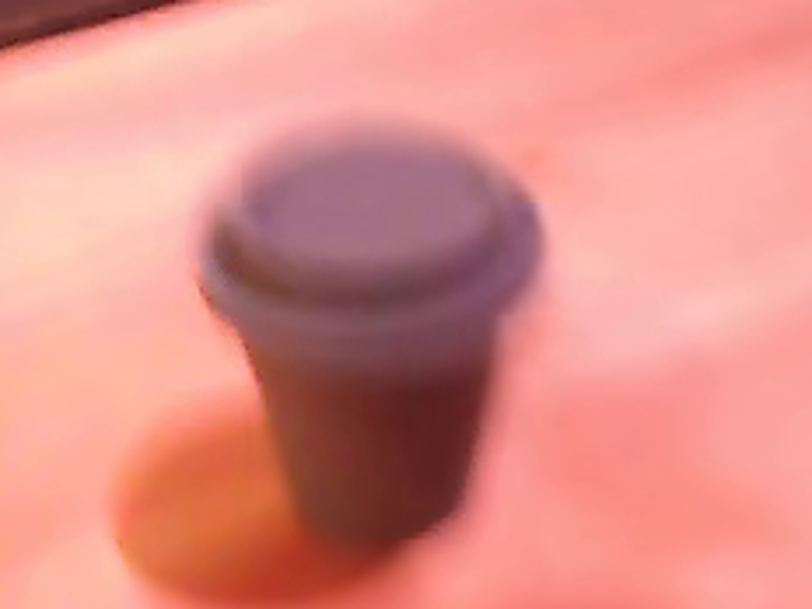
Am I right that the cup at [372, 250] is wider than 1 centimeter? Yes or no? yes
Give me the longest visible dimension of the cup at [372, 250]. about 4.2 centimeters
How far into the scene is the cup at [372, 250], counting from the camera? about 14.9 centimeters
